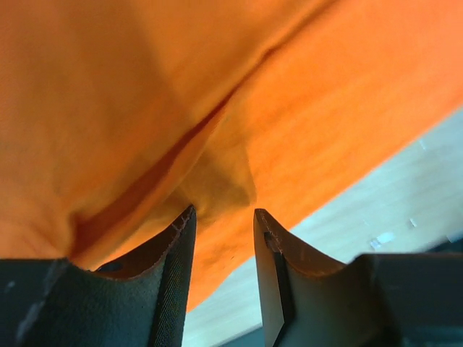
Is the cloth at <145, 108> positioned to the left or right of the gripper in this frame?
left
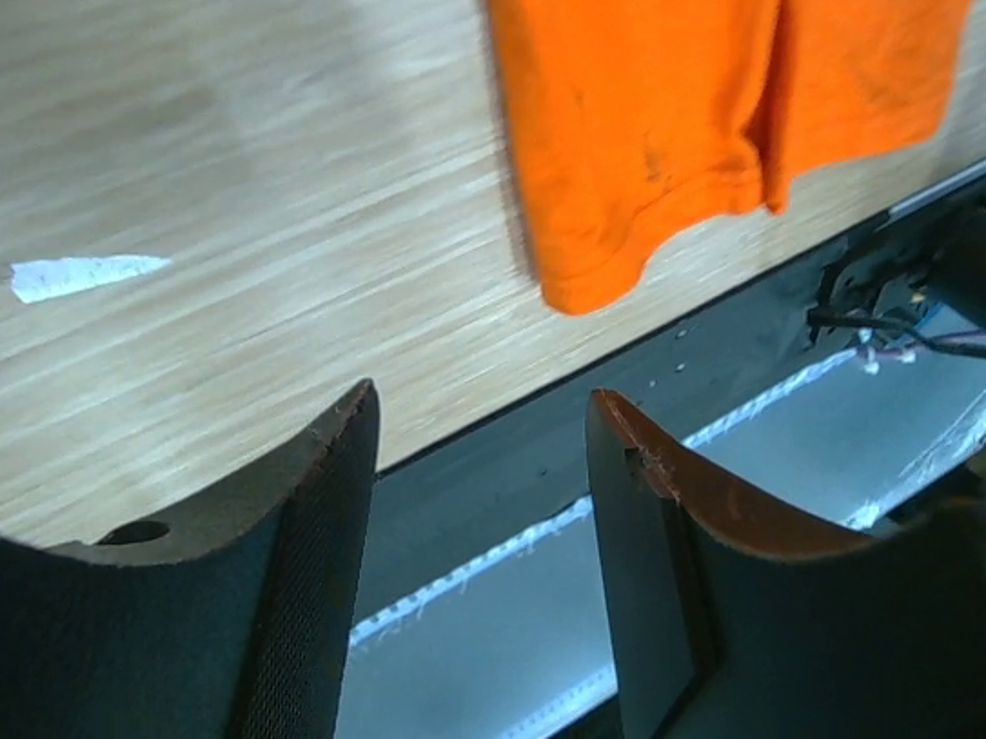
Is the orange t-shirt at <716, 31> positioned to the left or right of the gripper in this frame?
right
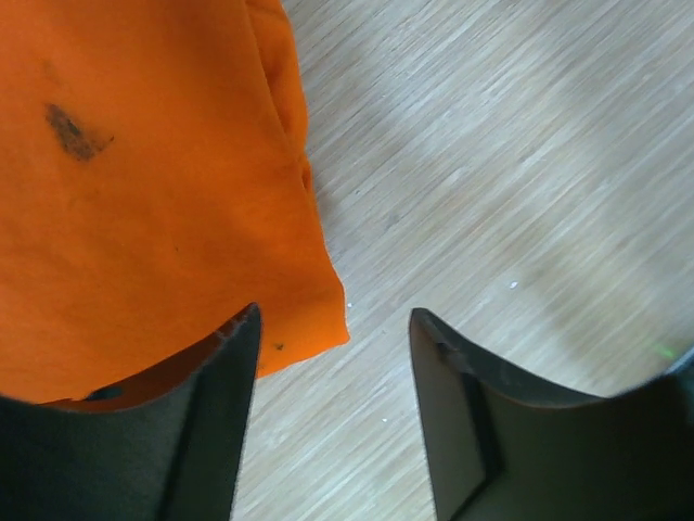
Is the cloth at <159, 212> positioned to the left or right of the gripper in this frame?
left
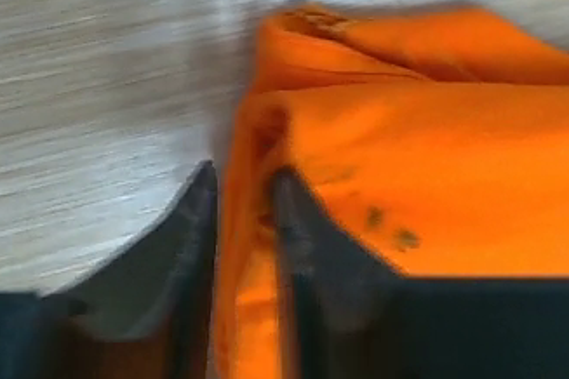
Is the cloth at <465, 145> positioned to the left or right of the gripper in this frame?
right
